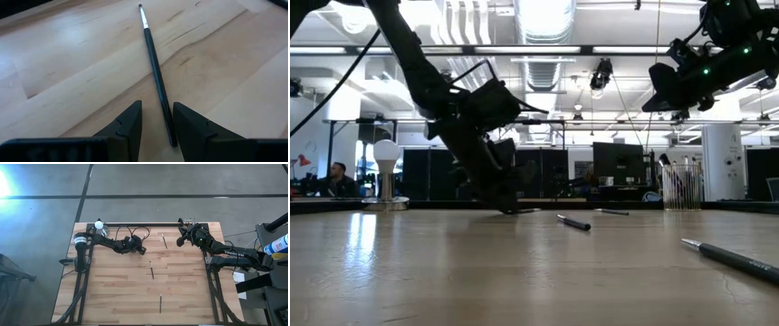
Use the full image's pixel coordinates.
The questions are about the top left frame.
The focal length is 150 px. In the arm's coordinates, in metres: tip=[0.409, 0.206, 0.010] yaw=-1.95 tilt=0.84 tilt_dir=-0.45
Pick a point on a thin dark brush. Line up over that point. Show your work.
Thin dark brush: pixel (154, 67)
Where the gripper would land: (158, 107)
Gap right in the picture: about -0.003 m
Gap up in the picture: about 0.033 m
Picture right, in the arm's axes = (cos(yaw), sin(yaw)) = (cos(-1.95), sin(-1.95)) = (-0.370, -0.929)
Picture up, in the arm's axes = (-sin(yaw), cos(yaw)) = (0.929, -0.370)
Move = gap right * picture right + gap up * picture up = -0.003 * (-0.370, -0.929) + 0.033 * (0.929, -0.370) = (0.032, -0.009) m
Goal = tip + move = (0.409, 0.206) + (0.032, -0.009) = (0.441, 0.197) m
Length of the move = sqrt(0.032^2 + (-0.009)^2) = 0.033 m
Already lined up (within 0.02 m)? 0.033 >= 0.02, so no
